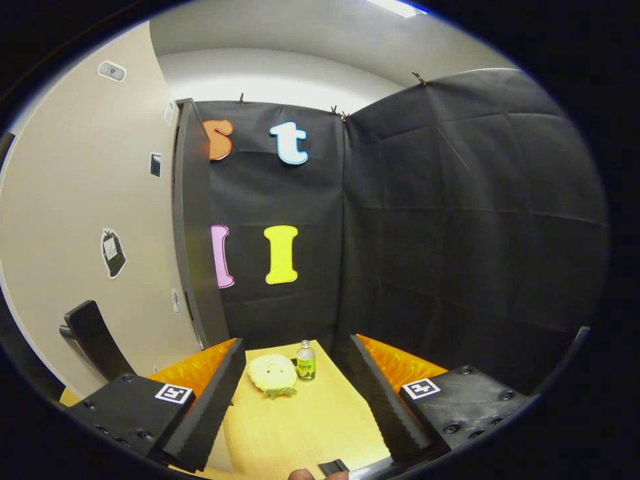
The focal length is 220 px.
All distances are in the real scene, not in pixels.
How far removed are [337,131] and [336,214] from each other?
57.2 centimetres

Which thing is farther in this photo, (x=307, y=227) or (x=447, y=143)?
(x=307, y=227)

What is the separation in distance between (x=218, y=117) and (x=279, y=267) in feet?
3.021

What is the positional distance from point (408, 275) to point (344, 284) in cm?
39.0

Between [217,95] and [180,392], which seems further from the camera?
[217,95]

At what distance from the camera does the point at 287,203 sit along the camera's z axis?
3.356 feet

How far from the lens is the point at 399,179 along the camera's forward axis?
0.875m

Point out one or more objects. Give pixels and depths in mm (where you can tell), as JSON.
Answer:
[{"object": "small green-labelled bottle", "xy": [305, 362], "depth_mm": 601}, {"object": "dark upright post", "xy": [191, 219], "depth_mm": 408}, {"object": "beige wall", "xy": [78, 219]}]

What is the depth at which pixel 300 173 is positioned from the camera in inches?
41.08

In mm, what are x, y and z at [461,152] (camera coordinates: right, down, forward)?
(513, -360, 600)

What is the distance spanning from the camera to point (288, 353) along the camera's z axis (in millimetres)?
846

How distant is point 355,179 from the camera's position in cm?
110.9

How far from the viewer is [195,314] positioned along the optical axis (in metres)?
0.369

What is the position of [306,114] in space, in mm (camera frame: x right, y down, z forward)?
(-54, -812, 1038)

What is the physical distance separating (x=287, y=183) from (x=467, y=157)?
80.5 cm

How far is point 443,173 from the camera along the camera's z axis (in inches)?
27.13

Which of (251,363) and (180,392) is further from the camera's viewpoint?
(251,363)

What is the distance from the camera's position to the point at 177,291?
33.5 cm
